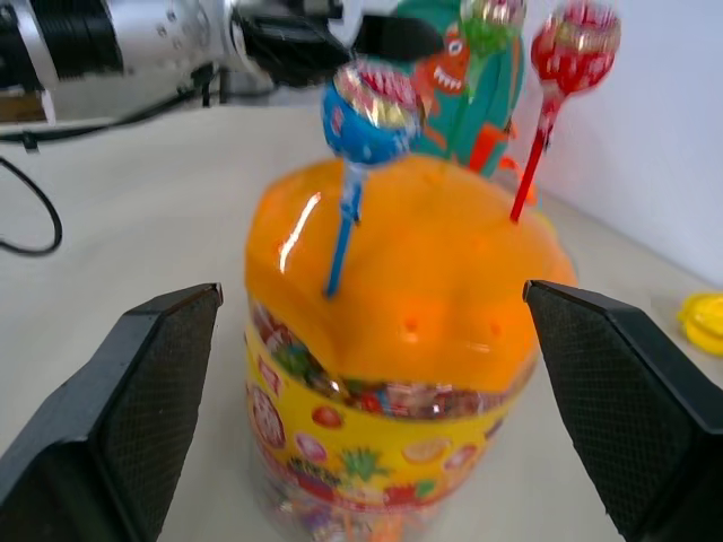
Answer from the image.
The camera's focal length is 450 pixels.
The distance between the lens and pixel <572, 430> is 8.3 cm.
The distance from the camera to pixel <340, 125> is 13.6 cm.
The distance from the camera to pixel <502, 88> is 65.2 cm.
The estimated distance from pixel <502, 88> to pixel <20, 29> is 58.3 cm.
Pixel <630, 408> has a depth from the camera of 6.7 cm.
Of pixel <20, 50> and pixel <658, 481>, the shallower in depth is pixel <658, 481>.
